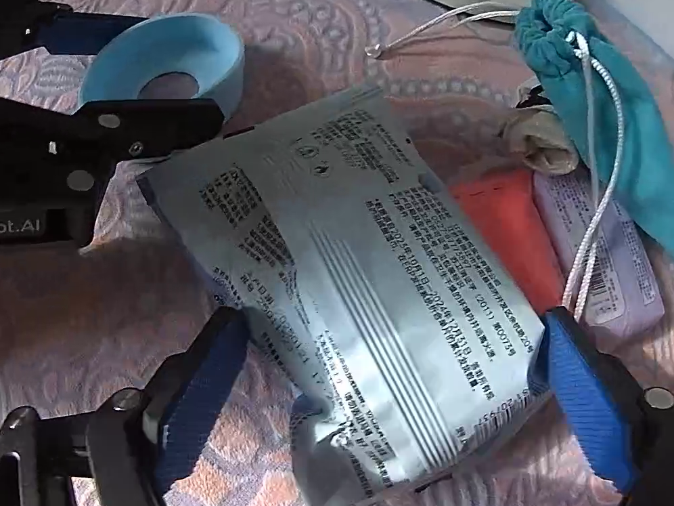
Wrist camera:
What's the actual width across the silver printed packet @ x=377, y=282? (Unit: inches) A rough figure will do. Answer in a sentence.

A grasp on the silver printed packet @ x=377, y=282 requires a jaw opening of about 3 inches.

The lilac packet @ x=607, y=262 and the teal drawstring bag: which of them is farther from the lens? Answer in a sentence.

Depth comparison of the lilac packet @ x=607, y=262 and the teal drawstring bag: the farther is the lilac packet.

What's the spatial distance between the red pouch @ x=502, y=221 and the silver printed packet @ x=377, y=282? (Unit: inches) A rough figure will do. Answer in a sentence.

The distance separating the red pouch and the silver printed packet @ x=377, y=282 is roughly 2 inches.

